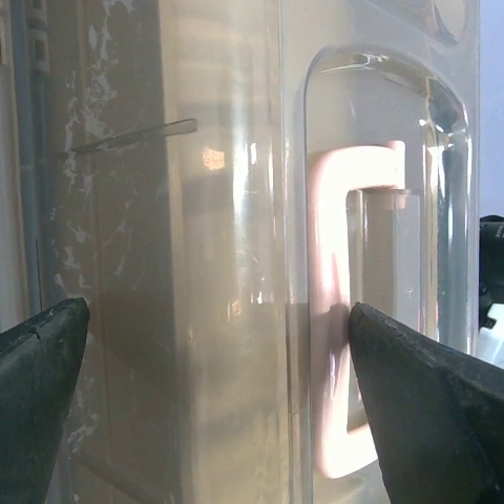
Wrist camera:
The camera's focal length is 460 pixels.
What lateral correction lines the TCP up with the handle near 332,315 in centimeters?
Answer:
Right by 3.7 cm.
